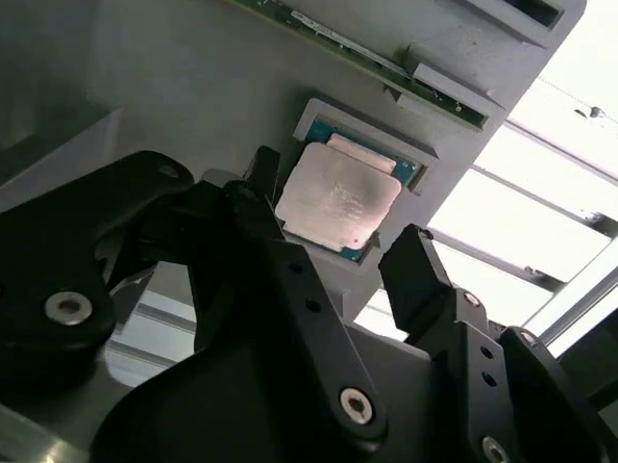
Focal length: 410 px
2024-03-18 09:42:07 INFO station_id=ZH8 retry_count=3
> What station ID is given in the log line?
The station ID in the log line is ZH8.
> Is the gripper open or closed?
The gripper is open, with a gap between its black fingers.
> How far does the cpu seen at (338, 201) sit from point (74, 67) in centimetres? Digits only.
11.6
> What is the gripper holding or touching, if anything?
The gripper doesn't appear to be holding anything; its fingers are apart near a processor that sits in a grey holder.
> Give the depth of the cpu seen at (338, 201) relative to the camera. Report lengths in centimetres. Digits only.
17.0
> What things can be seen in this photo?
A computer processor in a grey holder, a green circuit board in a slot, a grey tray or fixture, and black gripper fingers with silver screws are in view.
> Given point (594, 435) and point (74, 67), return the one closer to the camera.
point (594, 435)
